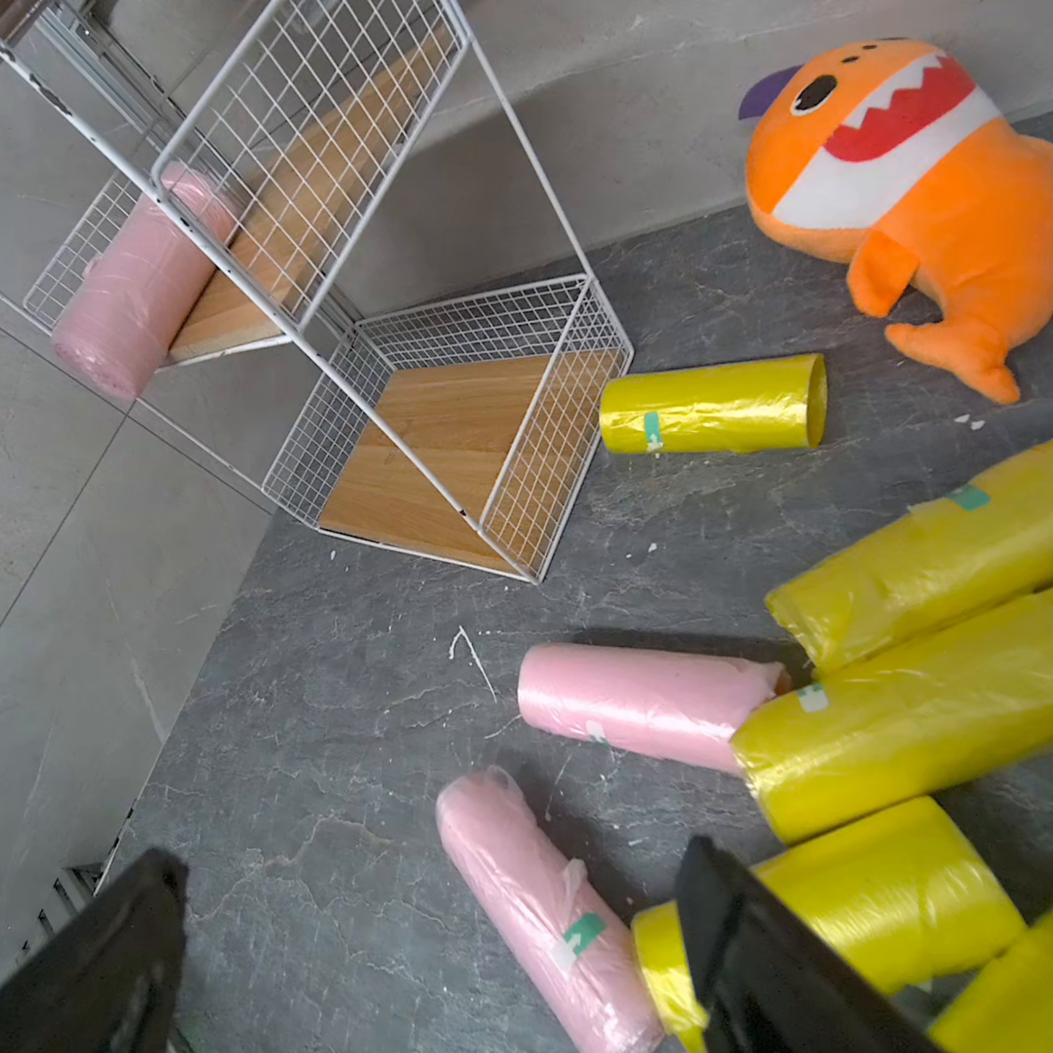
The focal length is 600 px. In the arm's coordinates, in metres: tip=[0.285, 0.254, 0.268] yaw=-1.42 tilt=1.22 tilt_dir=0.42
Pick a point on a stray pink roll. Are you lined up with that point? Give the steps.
Stray pink roll: at (661, 704)
Where the gripper would land, going straight down: (794, 983)
Error right in the picture: about -0.017 m
Error up in the picture: about 0.107 m
Picture right, in the arm's axes = (cos(yaw), sin(yaw)) = (cos(-1.42), sin(-1.42)) = (0.150, -0.989)
Picture up, in the arm's axes = (-sin(yaw), cos(yaw)) = (0.989, 0.150)
Move = error right * picture right + error up * picture up = -0.017 * (0.150, -0.989) + 0.107 * (0.989, 0.150) = (0.103, 0.033) m
Goal = tip + move = (0.285, 0.254) + (0.103, 0.033) = (0.388, 0.287) m
Distance to move = sqrt(0.103^2 + 0.033^2) = 0.108 m
Lined up (within 0.02 m)? 0.108 >= 0.02, so no
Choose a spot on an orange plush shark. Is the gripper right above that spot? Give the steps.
Orange plush shark: at (898, 179)
Where the gripper would land, going straight down: (794, 983)
Error right in the picture: about 0.177 m
Error up in the picture: about 0.324 m
Picture right, in the arm's axes = (cos(yaw), sin(yaw)) = (cos(-1.42), sin(-1.42)) = (0.150, -0.989)
Picture up, in the arm's axes = (-sin(yaw), cos(yaw)) = (0.989, 0.150)
Move = error right * picture right + error up * picture up = 0.177 * (0.150, -0.989) + 0.324 * (0.989, 0.150) = (0.347, -0.126) m
Goal = tip + move = (0.285, 0.254) + (0.347, -0.126) = (0.632, 0.128) m
Distance to move = sqrt(0.347^2 + (-0.126)^2) = 0.369 m
Lined up (within 0.02 m)? 0.369 >= 0.02, so no
